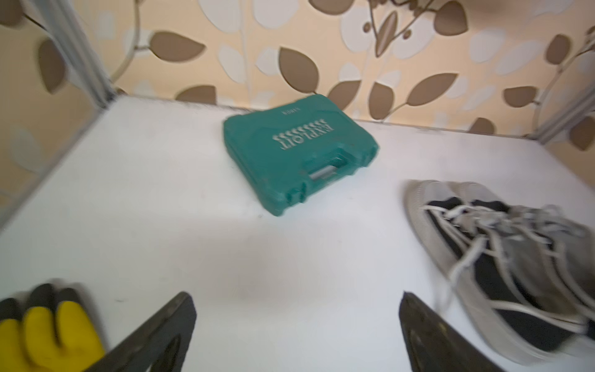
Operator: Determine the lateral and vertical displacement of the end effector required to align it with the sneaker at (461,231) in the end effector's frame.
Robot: Go 23.4 cm to the right and 9.9 cm down.
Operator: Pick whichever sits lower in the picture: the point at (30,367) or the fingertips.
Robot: In the picture, the point at (30,367) appears lower than the fingertips.
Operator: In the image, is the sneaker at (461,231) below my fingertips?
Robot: No.
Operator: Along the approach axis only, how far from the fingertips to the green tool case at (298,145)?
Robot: Still 27.5 cm.
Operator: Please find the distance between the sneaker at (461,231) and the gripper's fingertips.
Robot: The gap is 30.7 cm.
